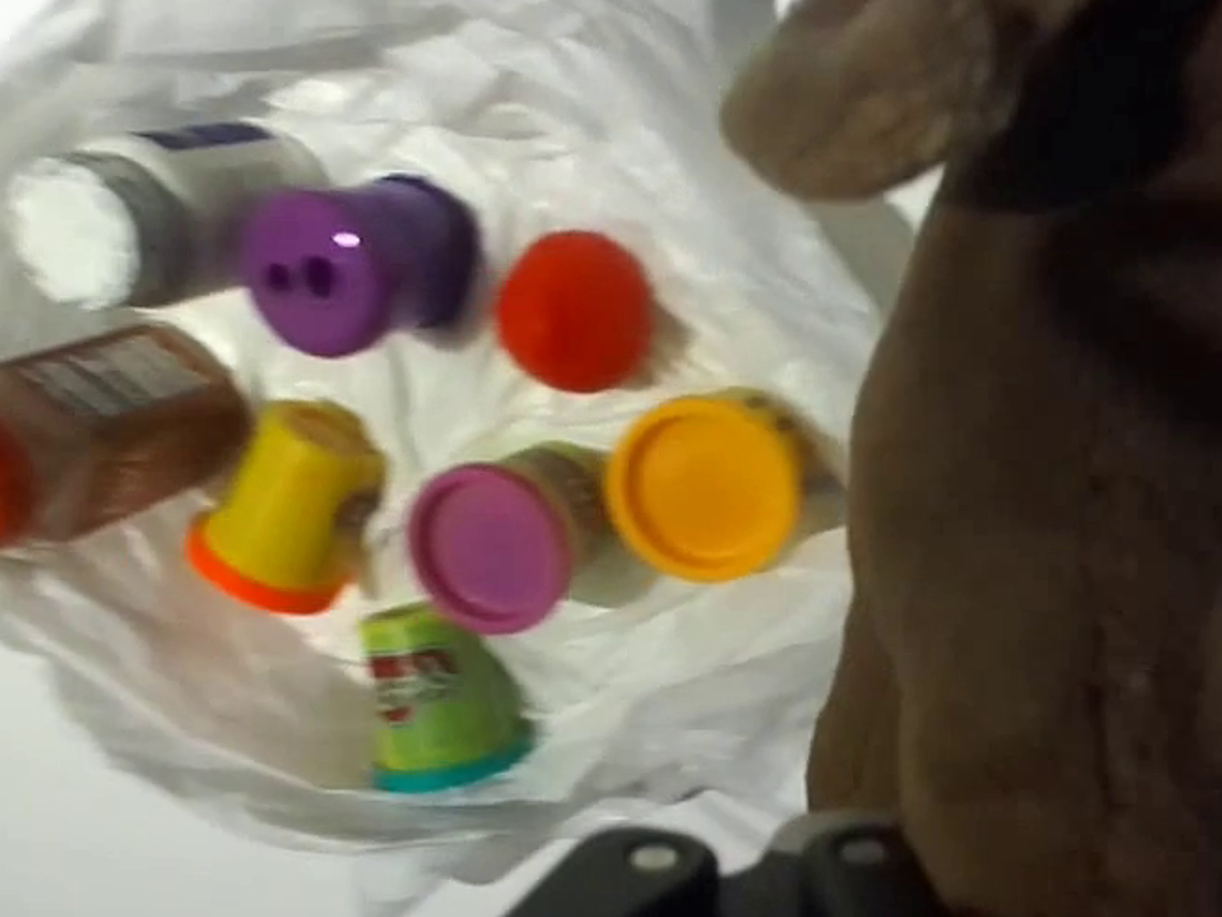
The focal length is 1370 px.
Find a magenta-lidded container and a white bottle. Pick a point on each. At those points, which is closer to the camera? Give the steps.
Magenta-lidded container: at (508, 532), depth ~ 39.2 cm
White bottle: at (126, 208), depth ~ 35.1 cm
Comparison: 35.1 < 39.2
Closer to the camera: white bottle
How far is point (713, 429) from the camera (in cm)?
36.4
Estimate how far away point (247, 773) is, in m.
0.449
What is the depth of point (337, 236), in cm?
36.5
